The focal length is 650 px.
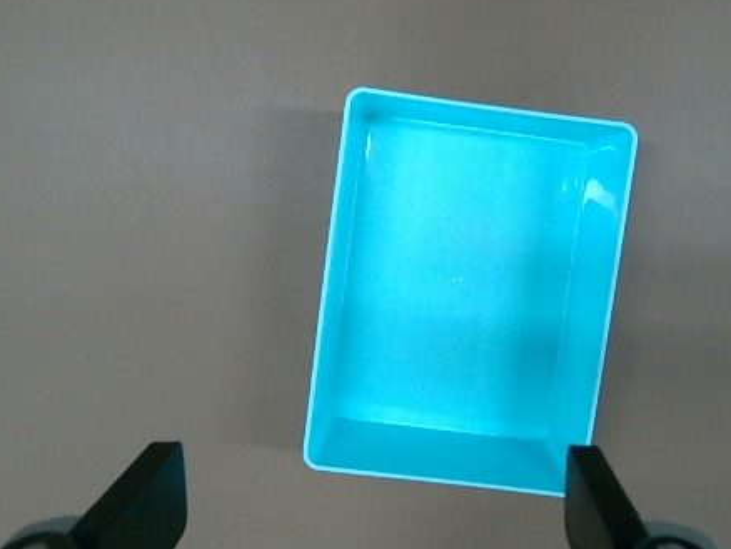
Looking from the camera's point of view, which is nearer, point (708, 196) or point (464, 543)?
point (708, 196)

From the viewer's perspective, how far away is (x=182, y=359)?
25.91 inches

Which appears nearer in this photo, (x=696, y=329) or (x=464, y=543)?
(x=696, y=329)

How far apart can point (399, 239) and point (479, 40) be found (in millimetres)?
206

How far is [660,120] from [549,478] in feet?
1.166

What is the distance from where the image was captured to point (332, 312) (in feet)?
1.963

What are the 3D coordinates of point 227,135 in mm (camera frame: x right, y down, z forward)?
(-131, -134, 627)

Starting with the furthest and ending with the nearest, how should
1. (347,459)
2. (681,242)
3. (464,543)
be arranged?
(464,543) → (681,242) → (347,459)

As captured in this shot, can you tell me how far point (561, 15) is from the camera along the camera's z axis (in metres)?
0.596

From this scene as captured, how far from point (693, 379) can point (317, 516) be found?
0.405 meters

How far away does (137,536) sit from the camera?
0.135m

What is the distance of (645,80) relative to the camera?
0.601 meters

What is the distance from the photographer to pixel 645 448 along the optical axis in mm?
649

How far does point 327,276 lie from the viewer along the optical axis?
544mm

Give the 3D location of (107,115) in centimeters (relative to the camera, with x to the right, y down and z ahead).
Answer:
(-24.6, -15.2, 62.9)

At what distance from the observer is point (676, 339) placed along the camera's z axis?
0.632m

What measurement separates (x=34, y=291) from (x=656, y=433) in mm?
636

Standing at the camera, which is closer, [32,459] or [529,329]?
[529,329]

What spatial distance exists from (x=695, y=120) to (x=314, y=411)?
45.5 cm

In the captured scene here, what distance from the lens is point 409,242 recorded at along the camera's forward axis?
0.631 m

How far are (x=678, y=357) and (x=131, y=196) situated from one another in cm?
56.5

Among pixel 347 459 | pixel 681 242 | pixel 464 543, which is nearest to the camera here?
pixel 347 459

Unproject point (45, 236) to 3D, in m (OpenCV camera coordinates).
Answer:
(-0.308, -0.038, 0.648)
